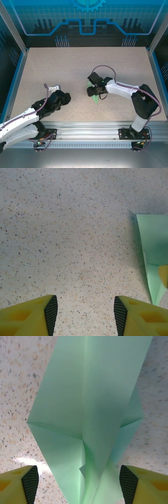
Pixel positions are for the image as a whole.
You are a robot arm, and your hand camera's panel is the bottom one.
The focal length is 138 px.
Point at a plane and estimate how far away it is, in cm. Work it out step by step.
Pixel: (93, 388)
Endpoints: (30, 409), (139, 423)
Size in the image = sqrt((139 - 30)^2 + (423 - 409)^2) = 110 px
Real size: about 10.9 cm
Distance = focal length * real size / size in the image = 138 * 10.9 / 110 = 13.7 cm
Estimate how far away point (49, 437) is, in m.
0.14
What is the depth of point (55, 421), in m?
0.14
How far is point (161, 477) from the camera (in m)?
0.07
